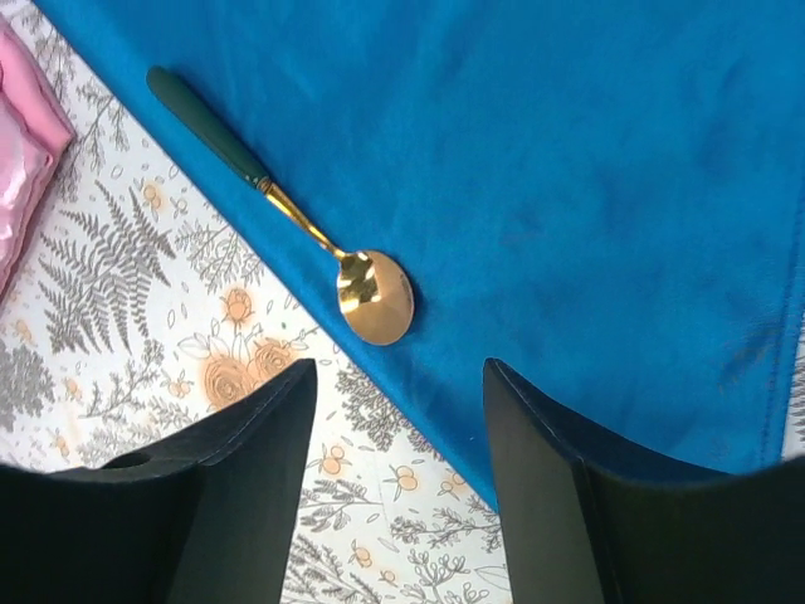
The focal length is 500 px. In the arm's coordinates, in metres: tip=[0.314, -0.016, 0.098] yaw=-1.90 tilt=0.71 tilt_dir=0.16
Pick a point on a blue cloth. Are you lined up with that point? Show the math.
Blue cloth: at (576, 169)
Going straight down, the gripper lands at: (471, 305)
Gap right in the picture ≈ 0.041 m
Gap up in the picture ≈ 0.060 m
Picture right, in the arm's axes = (cos(yaw), sin(yaw)) = (cos(-1.90), sin(-1.90)) = (-0.323, -0.946)
Picture up, in the arm's axes = (-sin(yaw), cos(yaw)) = (0.946, -0.323)
Move = gap right × picture right + gap up × picture up = 0.041 × (-0.323, -0.946) + 0.060 × (0.946, -0.323) = (0.044, -0.058) m
New position = tip + move = (0.314, -0.016) + (0.044, -0.058) = (0.358, -0.074) m
Length of the move = √(0.044² + (-0.058)²) = 0.073 m
Lined up (within 0.02 m)? 0.073 ≥ 0.02, so no
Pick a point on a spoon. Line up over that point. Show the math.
Spoon: at (375, 295)
Going straight down, the gripper lands at: (471, 305)
Gap right in the picture ≈ -0.042 m
Gap up in the picture ≈ 0.005 m
Picture right, in the arm's axes = (cos(yaw), sin(yaw)) = (cos(-1.90), sin(-1.90)) = (-0.323, -0.946)
Picture up, in the arm's axes = (-sin(yaw), cos(yaw)) = (0.946, -0.323)
Move = gap right × picture right + gap up × picture up = -0.042 × (-0.323, -0.946) + 0.005 × (0.946, -0.323) = (0.018, 0.038) m
New position = tip + move = (0.314, -0.016) + (0.018, 0.038) = (0.332, 0.022) m
Length of the move = √(0.018² + 0.038²) = 0.042 m
Lined up already (within 0.02 m)? 0.042 ≥ 0.02, so no
